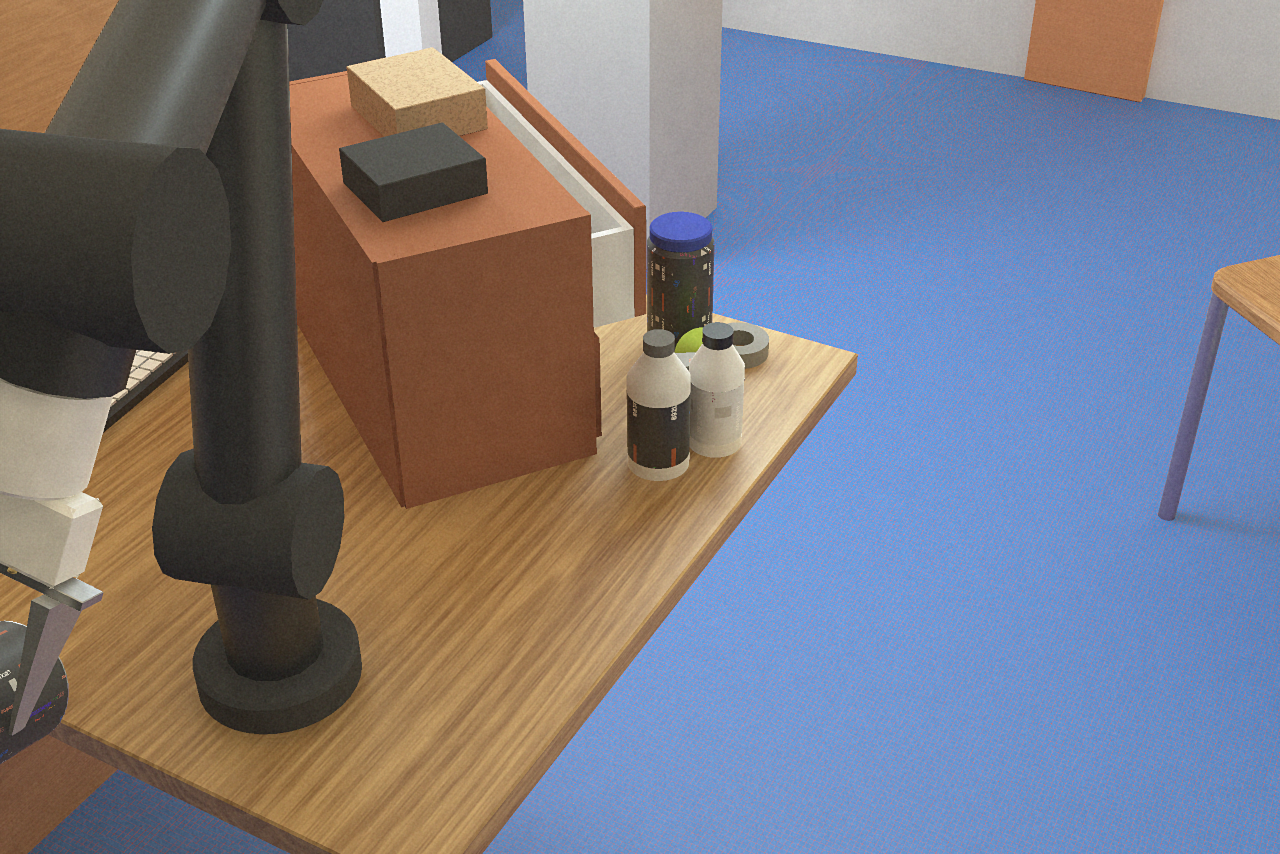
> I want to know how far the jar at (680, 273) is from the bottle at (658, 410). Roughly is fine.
~0.2m
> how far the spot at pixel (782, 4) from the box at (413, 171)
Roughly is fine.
Somewhere around 3.0m.
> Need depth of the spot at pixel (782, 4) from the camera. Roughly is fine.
I'd estimate 4.2m.
